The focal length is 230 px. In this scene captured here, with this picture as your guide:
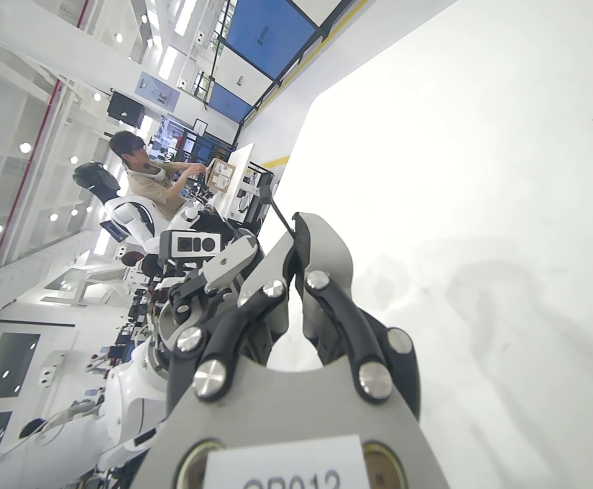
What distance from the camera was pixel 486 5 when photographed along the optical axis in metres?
0.23

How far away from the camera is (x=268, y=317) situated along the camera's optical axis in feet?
0.28

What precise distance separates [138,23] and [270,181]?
14.727 feet

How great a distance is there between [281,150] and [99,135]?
4.11 meters

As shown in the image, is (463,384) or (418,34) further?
(418,34)

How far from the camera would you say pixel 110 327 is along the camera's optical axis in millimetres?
4503

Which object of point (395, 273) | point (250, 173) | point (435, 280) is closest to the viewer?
point (435, 280)

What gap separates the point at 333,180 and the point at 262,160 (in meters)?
2.85

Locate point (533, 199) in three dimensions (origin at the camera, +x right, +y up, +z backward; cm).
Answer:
(18.9, 3.7, -16.5)

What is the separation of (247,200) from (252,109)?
242.0 cm

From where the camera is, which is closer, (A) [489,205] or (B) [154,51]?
(A) [489,205]

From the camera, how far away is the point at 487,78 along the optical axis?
21.4cm

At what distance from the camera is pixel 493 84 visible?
20.8cm

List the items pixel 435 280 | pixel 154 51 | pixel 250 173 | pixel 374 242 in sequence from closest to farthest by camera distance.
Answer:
1. pixel 435 280
2. pixel 374 242
3. pixel 250 173
4. pixel 154 51

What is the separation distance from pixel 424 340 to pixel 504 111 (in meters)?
0.23

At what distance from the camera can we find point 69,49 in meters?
2.68

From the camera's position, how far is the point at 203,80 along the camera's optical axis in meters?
4.15

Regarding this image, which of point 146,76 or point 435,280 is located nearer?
point 435,280

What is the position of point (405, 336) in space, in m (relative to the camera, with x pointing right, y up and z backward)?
(0.038, -0.031, -0.076)

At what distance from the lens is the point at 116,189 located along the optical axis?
4.785 feet

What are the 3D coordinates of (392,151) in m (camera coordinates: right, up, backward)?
(0.140, 0.136, -0.298)

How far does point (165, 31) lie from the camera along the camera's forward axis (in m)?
3.86

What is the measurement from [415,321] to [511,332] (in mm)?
70
